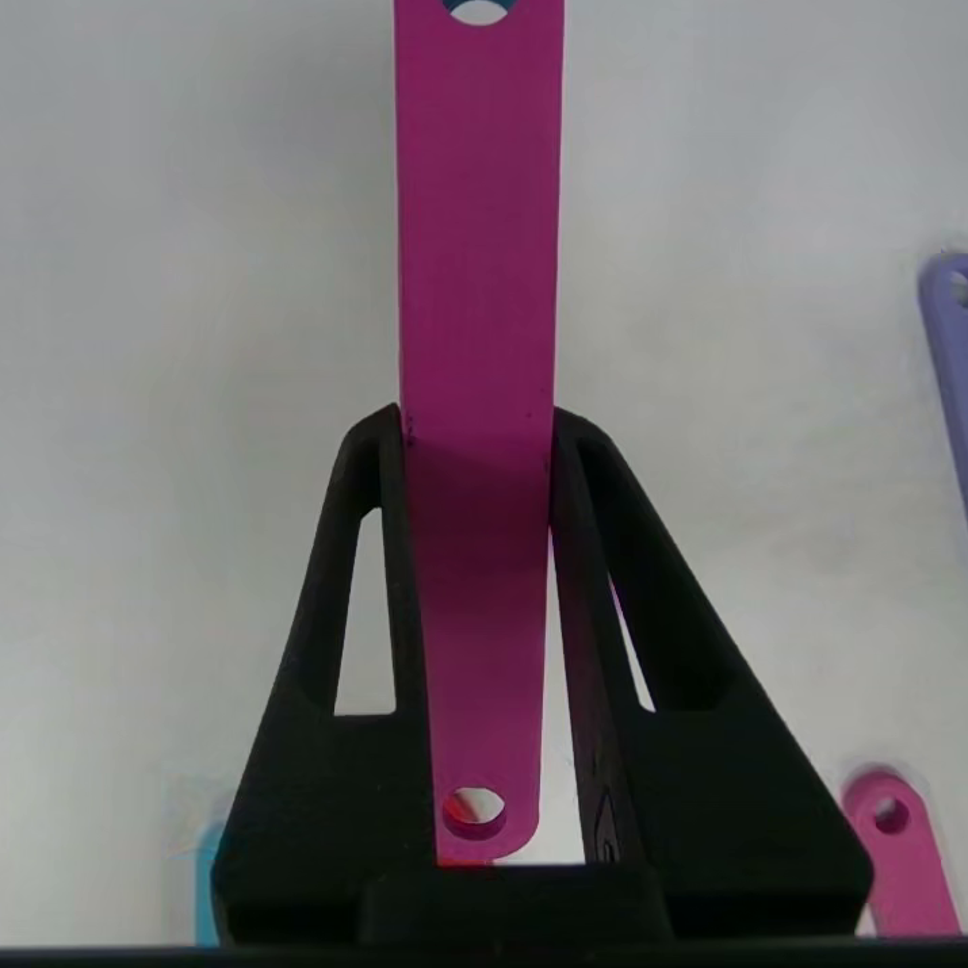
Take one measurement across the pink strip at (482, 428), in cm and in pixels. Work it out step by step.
Physical size ~ 2.0 cm
Endpoints: (402, 428), (551, 428)
Apparent size = 551 - 402 = 149 px
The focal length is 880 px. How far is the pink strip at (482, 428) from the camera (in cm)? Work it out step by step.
Depth = focal length * physical size / apparent size = 880 * 2.0 / 149 = 11.8 cm
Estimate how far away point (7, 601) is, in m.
0.22
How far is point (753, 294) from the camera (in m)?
0.22
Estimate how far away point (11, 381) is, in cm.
22.3
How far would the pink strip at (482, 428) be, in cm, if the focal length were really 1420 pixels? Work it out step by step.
Depth = focal length * physical size / apparent size = 1420 * 2.0 / 149 = 19.1 cm
